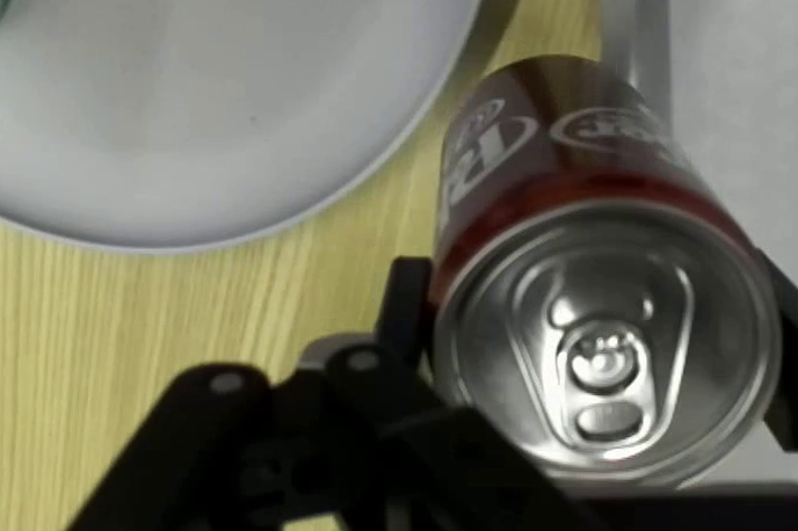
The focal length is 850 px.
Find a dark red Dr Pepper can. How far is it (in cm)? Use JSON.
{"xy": [604, 341], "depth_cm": 13.6}
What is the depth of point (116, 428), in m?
0.377
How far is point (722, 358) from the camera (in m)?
0.135
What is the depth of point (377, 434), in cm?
10.0
